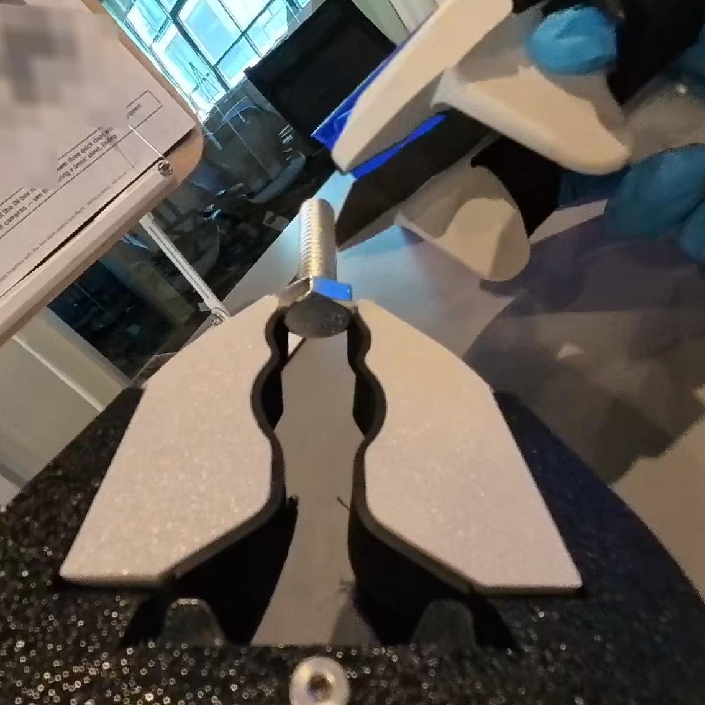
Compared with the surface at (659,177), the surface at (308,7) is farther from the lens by 149.2 inches.
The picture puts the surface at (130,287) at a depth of 149.9 inches.
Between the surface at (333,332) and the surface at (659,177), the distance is 4.5 inches.
